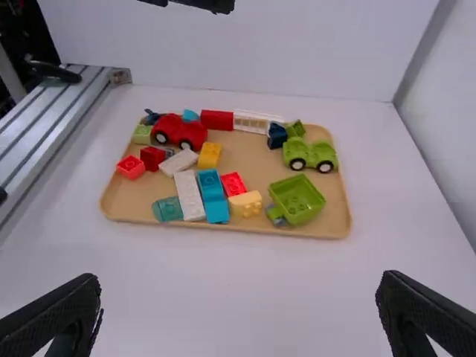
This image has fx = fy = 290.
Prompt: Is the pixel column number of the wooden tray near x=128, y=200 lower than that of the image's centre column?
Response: Yes

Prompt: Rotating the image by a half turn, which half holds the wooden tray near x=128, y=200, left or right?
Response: Right

